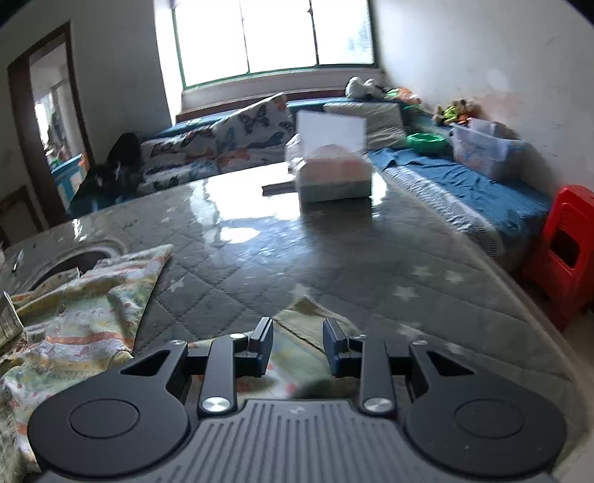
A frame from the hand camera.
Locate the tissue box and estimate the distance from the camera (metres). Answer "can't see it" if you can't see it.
(334, 175), 0.4 metres
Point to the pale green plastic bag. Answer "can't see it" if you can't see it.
can't see it
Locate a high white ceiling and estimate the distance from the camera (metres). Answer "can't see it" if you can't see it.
can't see it
